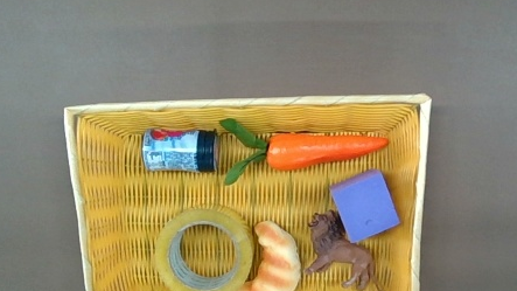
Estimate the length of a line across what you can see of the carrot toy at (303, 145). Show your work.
Physical size ≈ 15.4 cm
Edge pixels: (254, 149), (386, 139)
Apparent size = √((386 - 254)² + (149 - 139)²) = 132 px
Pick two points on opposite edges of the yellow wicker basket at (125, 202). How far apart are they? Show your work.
Physical size ≈ 38.0 cm
Edge pixels: (80, 232), (420, 221)
Apparent size = √((420 - 80)² + (232 - 221)²) = 340 px
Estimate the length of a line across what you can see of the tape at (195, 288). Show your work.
Physical size ≈ 11.0 cm
Edge pixels: (155, 254), (252, 254)
Apparent size = 252 - 155 = 97 px
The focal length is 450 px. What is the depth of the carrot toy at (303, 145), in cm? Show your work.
Distance = focal length × physical size / apparent size = 450 × 15.4 / 132 = 52.5 cm
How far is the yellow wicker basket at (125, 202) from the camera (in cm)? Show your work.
Distance = focal length × physical size / apparent size = 450 × 38.0 / 340 = 50.3 cm
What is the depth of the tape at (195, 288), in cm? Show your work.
Distance = focal length × physical size / apparent size = 450 × 11.0 / 97 = 51.0 cm
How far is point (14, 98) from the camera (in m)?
0.536
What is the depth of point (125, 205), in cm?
55.6
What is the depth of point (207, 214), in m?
0.511
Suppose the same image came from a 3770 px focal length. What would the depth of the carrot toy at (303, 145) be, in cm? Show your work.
Distance = focal length × physical size / apparent size = 3770 × 15.4 / 132 = 439.8 cm
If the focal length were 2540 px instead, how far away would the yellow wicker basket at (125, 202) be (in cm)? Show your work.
Distance = focal length × physical size / apparent size = 2540 × 38.0 / 340 = 283.9 cm
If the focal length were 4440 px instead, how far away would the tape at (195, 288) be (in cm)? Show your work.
Distance = focal length × physical size / apparent size = 4440 × 11.0 / 97 = 503.5 cm
